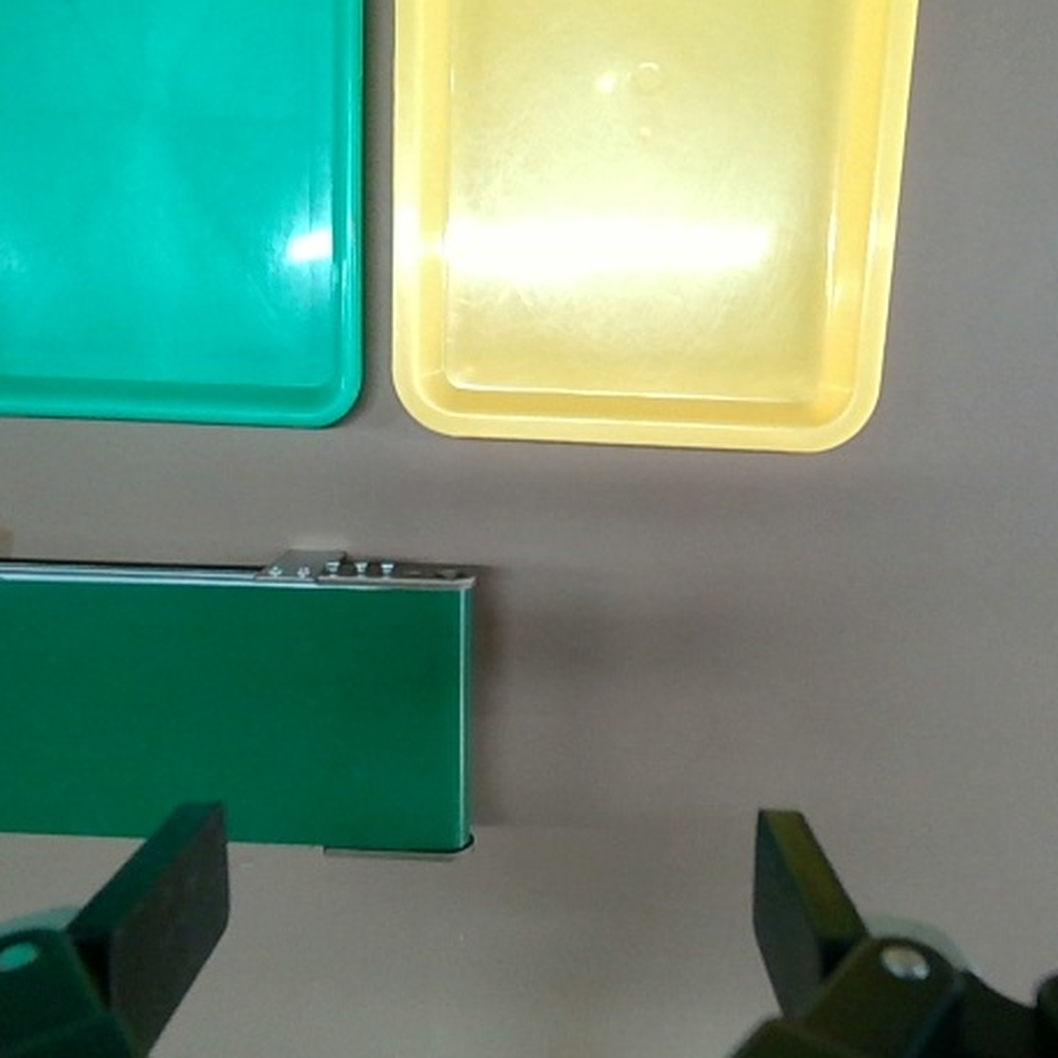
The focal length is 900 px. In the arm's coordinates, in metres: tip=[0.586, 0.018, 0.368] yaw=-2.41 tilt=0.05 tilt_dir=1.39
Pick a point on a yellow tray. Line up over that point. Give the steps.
Yellow tray: at (649, 140)
Spot straight below the gripper: (559, 513)
Gap right in the image ≈ 0.052 m
Gap up in the image ≈ 0.207 m
Image right, in the arm's axes = (cos(yaw), sin(yaw)) = (cos(-2.41), sin(-2.41)) = (-0.744, -0.668)
Image up, in the arm's axes = (-sin(yaw), cos(yaw)) = (0.668, -0.744)
Move = gap right * image right + gap up * image up = 0.052 * (-0.744, -0.668) + 0.207 * (0.668, -0.744) = (0.100, -0.189) m
Target = tip + move = (0.586, 0.018) + (0.100, -0.189) = (0.686, -0.171) m
Distance to move = sqrt(0.100^2 + (-0.189)^2) = 0.214 m
Already lined up (within 0.02 m)? 0.214 >= 0.02, so no
